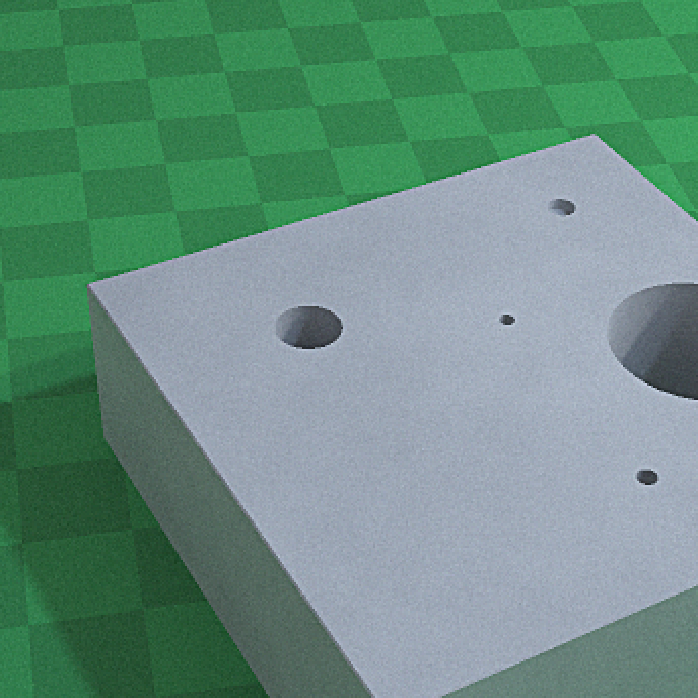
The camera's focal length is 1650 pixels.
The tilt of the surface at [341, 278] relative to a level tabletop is 0°.
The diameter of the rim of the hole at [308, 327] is 1.9cm.
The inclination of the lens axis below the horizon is 40°.
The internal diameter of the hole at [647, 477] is 0.6cm.
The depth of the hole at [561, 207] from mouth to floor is 0.3cm.
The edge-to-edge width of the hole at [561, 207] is 0.9cm.
